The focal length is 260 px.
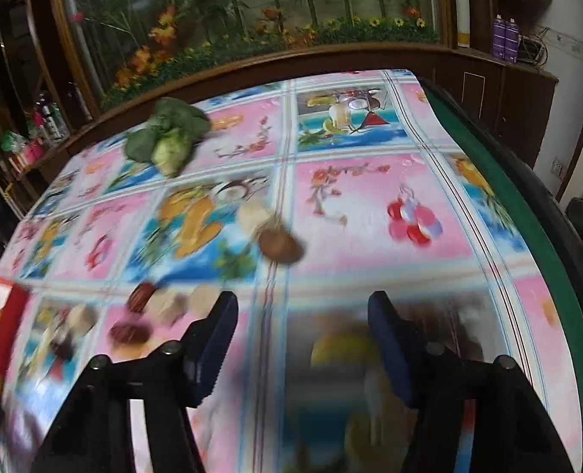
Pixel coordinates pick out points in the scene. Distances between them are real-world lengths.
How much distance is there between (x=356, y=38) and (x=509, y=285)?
1.106m

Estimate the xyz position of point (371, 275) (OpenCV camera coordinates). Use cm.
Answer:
(4.7, 2.3, 14.8)

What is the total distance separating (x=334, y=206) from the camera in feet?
0.637

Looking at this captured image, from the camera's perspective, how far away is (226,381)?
0.396ft

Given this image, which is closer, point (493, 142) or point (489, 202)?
point (489, 202)

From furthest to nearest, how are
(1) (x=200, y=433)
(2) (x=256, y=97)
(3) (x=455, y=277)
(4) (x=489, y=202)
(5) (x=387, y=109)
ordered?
(2) (x=256, y=97) → (5) (x=387, y=109) → (4) (x=489, y=202) → (3) (x=455, y=277) → (1) (x=200, y=433)

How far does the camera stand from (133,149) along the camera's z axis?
29.7cm

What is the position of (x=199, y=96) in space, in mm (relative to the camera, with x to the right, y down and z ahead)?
(-403, -603, 972)

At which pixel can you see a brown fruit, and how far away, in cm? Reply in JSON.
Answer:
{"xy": [281, 246], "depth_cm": 15.4}

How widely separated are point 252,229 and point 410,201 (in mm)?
117

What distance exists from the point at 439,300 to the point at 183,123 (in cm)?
31.1

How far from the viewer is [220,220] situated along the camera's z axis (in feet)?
0.681

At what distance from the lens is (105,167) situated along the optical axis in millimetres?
360

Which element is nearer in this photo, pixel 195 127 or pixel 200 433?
pixel 200 433

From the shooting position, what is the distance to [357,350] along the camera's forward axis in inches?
4.76

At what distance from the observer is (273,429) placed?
0.330 ft

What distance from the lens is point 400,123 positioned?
0.265 metres

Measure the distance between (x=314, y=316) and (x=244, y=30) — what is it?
1.176 meters
